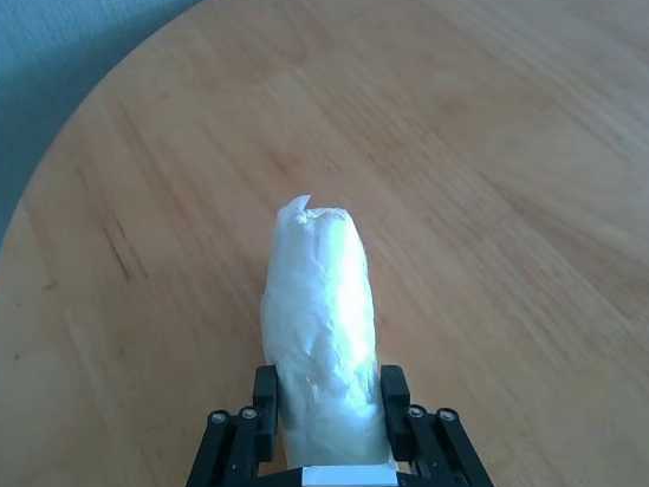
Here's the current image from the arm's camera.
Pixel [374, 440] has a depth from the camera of 14.9 cm.
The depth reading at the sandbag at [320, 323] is 16.5 cm.
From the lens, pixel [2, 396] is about 20.0 cm away.
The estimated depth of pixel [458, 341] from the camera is 21.6 cm.
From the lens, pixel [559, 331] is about 21.8 cm away.
